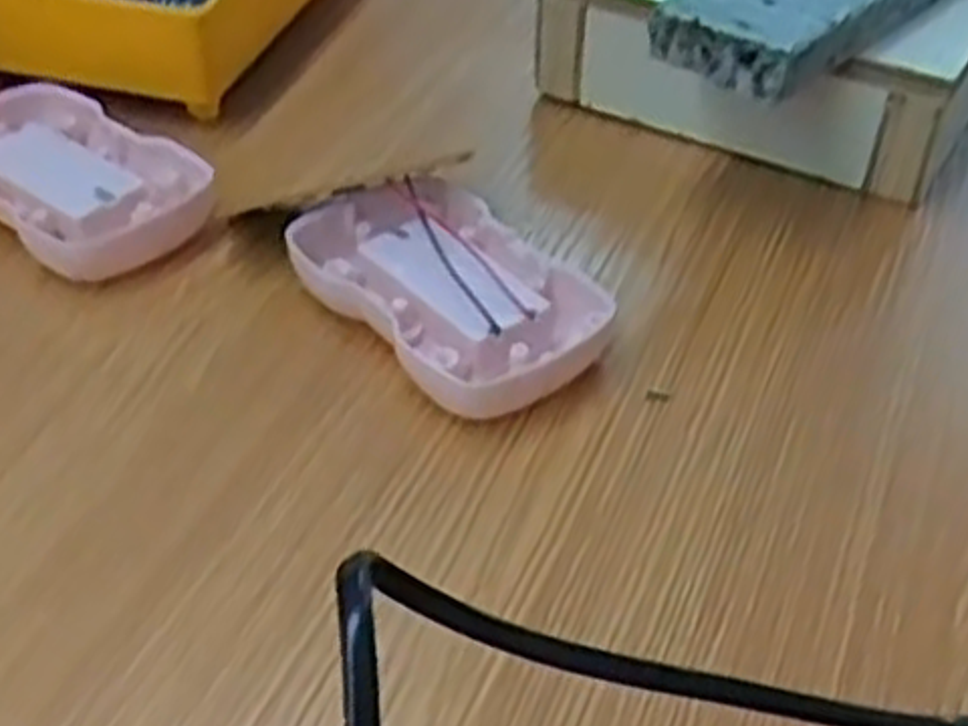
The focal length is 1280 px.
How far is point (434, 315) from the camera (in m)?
0.331
